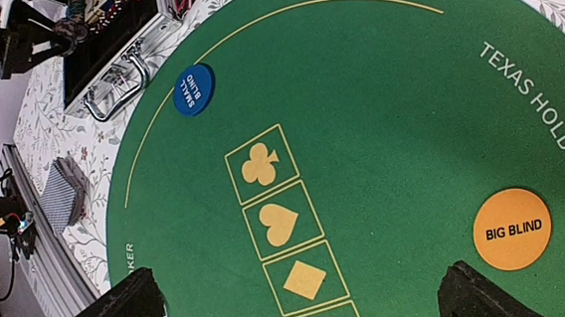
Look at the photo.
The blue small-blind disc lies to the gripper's left.
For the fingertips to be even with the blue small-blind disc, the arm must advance 0.22 metres.
